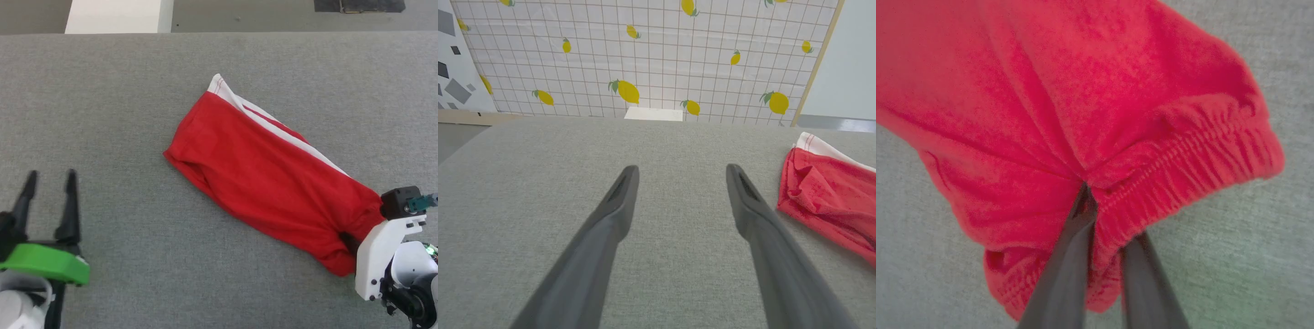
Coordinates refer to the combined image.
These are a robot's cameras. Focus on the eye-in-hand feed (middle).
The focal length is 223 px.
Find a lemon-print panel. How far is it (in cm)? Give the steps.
Position in the image: (657, 54)
Edges: (475, 63), (817, 63)
Apparent span = 817 − 475 = 342 px
Real span ≈ 124.0 cm
Depth = focal length × real span ÷ apparent span = 223 × 124.0 ÷ 342 = 80.9 cm
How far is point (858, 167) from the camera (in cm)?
25.6
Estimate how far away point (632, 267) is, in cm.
17.8
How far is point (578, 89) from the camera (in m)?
0.852
